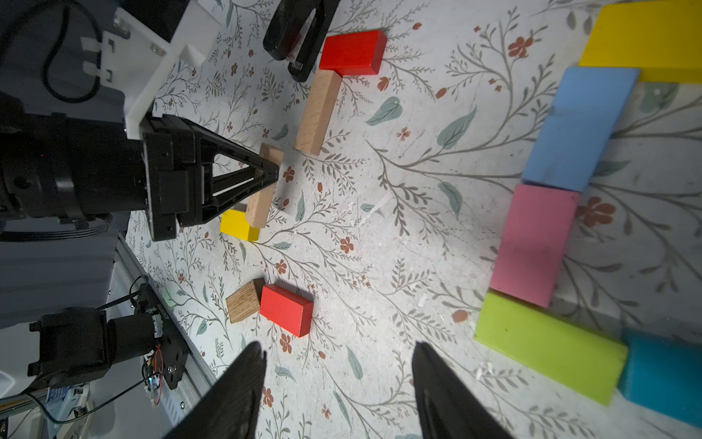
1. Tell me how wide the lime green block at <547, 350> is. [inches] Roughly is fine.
1 in
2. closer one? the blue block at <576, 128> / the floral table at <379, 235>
the blue block
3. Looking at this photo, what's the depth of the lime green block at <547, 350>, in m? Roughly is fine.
0.13 m
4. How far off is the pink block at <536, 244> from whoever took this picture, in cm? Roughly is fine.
14 cm
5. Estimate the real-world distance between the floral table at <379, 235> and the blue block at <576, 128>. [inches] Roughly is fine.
5 in
